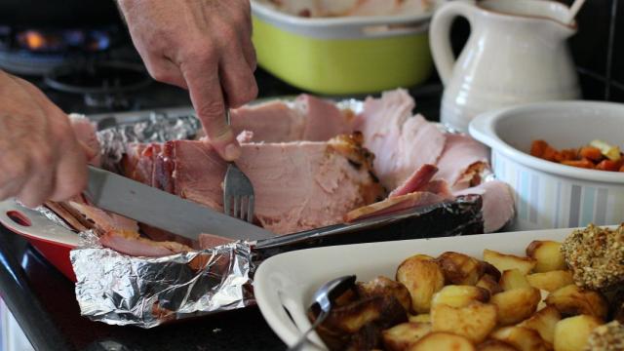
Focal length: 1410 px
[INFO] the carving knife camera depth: 112.0 centimeters.
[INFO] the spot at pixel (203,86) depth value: 113.1 centimeters.
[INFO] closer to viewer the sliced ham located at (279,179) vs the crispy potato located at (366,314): The crispy potato.
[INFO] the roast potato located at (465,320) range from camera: 91.9 centimeters.
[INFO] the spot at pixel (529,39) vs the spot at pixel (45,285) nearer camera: The spot at pixel (45,285).
